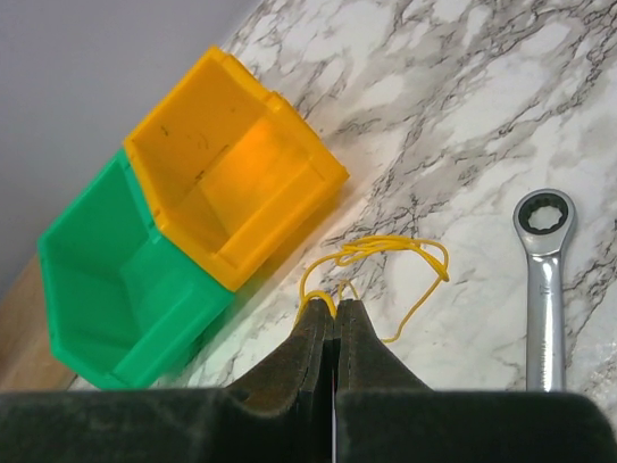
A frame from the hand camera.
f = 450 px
the yellow bin near (233, 171)_width ... 12 cm.
farther object (the yellow bin near (233, 171) | the small combination wrench near (543, 245)) ... The yellow bin.
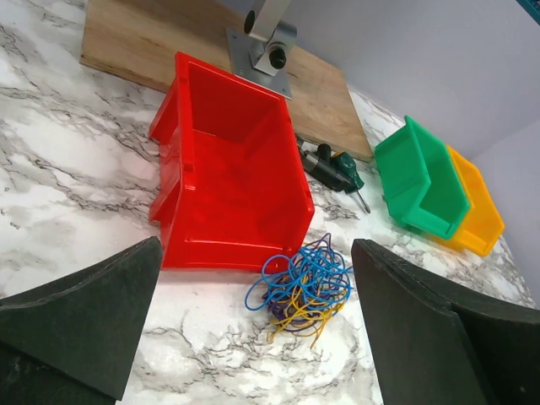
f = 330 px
the red bin near (233, 204)_width ... 13 cm.
farther object (the yellow bin near (478, 232) | the red bin near (233, 204)) ... The yellow bin.
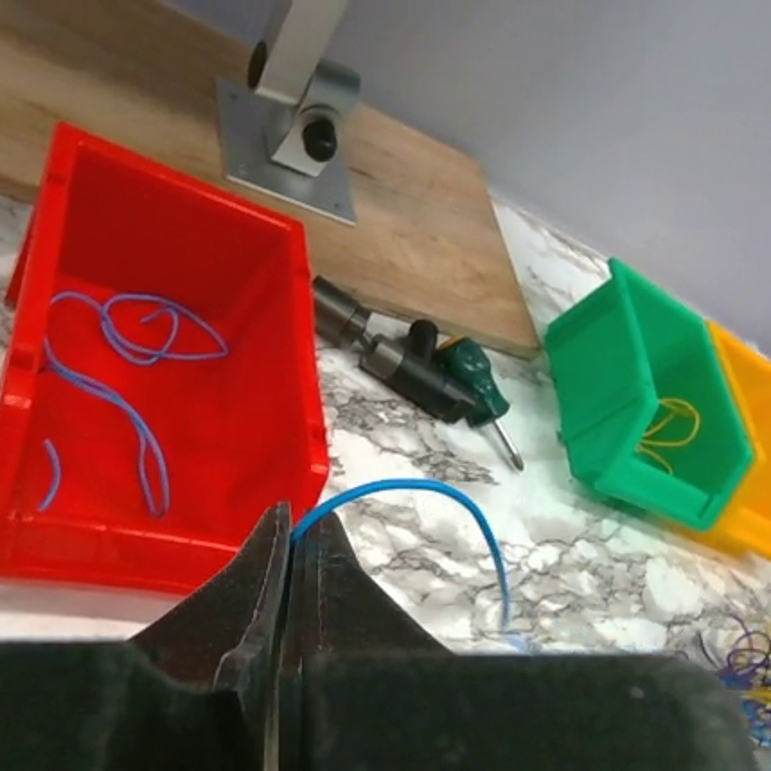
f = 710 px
the green bin near (626, 349)_width ... 18 cm.
